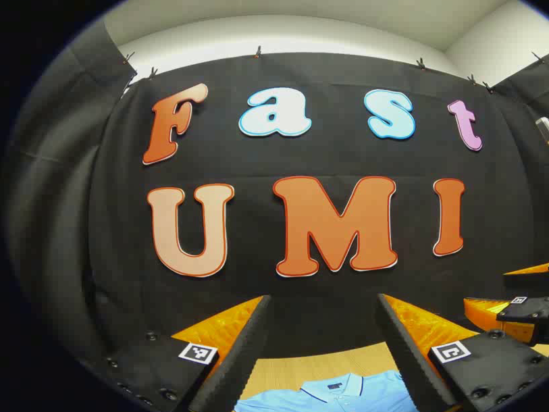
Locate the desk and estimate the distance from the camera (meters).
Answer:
(296, 367), 0.519 meters

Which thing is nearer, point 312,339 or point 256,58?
point 312,339

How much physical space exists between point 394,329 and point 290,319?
57.6 cm

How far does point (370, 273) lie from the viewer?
549 millimetres

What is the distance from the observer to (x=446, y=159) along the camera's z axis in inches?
21.37

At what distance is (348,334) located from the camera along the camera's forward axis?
556 millimetres

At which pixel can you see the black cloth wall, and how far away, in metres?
[323,274], 0.566 metres

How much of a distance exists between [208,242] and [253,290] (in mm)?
204

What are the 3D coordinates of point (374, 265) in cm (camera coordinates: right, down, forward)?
(27.7, 19.7, 54.5)

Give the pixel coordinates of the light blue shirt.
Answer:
(340, 406)

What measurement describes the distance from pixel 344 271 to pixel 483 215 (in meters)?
0.58

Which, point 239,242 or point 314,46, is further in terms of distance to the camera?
point 314,46

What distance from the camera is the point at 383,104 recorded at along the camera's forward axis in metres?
0.58

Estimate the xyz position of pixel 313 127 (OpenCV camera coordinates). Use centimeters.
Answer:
(10.9, -26.9, 60.3)

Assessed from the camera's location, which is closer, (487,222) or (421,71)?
(487,222)

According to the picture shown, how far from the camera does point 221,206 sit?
2.001 feet

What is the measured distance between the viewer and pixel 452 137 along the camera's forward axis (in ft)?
1.79

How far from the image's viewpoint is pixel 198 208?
623 millimetres

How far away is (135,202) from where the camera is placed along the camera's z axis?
2.182 ft

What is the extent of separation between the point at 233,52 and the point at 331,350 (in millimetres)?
1353
